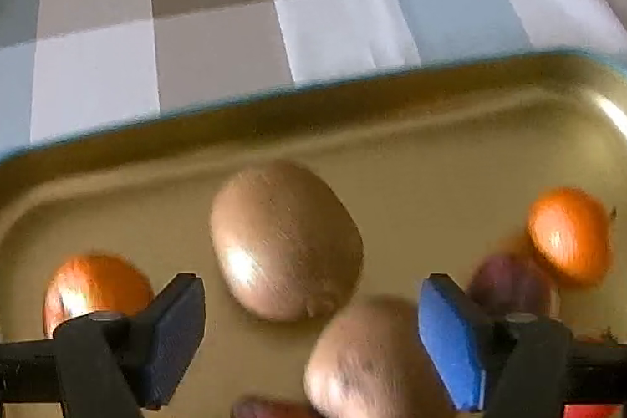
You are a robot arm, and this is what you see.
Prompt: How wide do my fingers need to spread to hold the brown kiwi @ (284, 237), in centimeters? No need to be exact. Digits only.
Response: 5

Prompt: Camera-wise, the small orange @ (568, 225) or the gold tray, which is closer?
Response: small orange

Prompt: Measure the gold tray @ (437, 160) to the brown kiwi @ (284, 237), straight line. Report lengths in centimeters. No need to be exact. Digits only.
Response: 10

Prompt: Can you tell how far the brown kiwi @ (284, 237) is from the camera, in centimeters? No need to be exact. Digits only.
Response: 21

